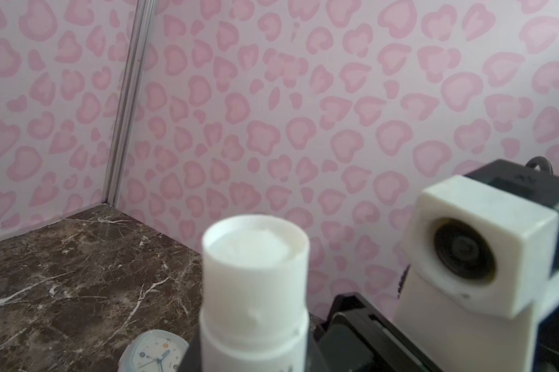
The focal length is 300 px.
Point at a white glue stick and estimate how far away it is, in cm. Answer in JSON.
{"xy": [253, 320], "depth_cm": 5.8}
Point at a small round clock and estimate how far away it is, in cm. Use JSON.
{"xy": [148, 366], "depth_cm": 42.0}
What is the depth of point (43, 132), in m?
0.630
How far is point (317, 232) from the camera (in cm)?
72.8
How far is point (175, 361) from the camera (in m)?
0.440
